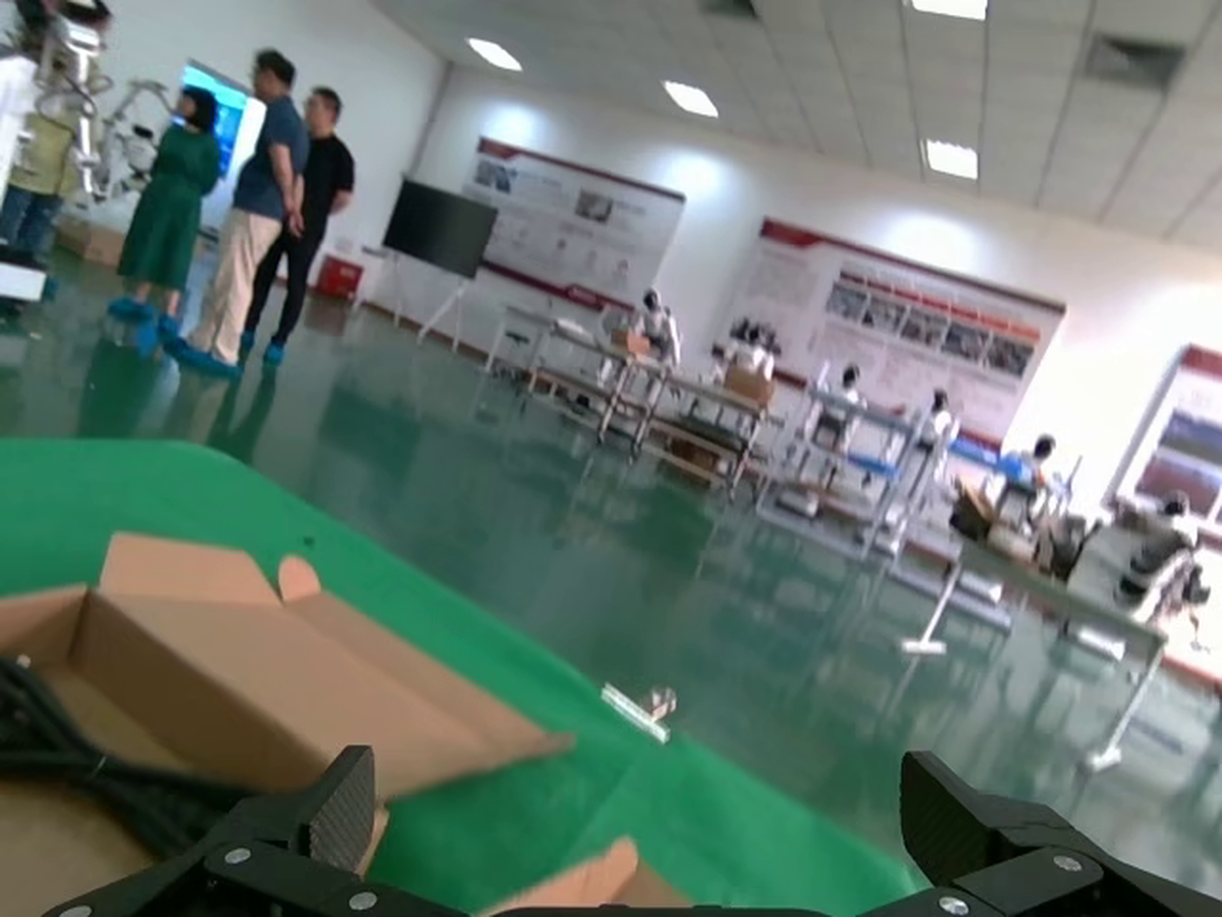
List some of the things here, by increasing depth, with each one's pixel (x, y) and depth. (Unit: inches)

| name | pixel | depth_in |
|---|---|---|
| black cable | [167, 812] | 14.0 |
| brown cardboard box | [182, 656] | 16.4 |
| white humanoid robot | [1022, 491] | 162.1 |
| white humanoid robot | [940, 419] | 179.3 |
| brown cardboard box | [749, 384] | 196.6 |
| white humanoid robot | [829, 426] | 200.8 |
| brown cardboard box | [88, 241] | 201.0 |
| brown cardboard box | [709, 461] | 206.9 |
| brown cardboard box | [632, 342] | 211.4 |
| white wall poster | [911, 331] | 214.6 |
| white humanoid robot | [657, 323] | 220.2 |
| white humanoid robot | [751, 348] | 223.8 |
| white wall poster | [579, 234] | 252.8 |
| black display screen | [449, 232] | 256.4 |
| red box | [338, 277] | 264.7 |

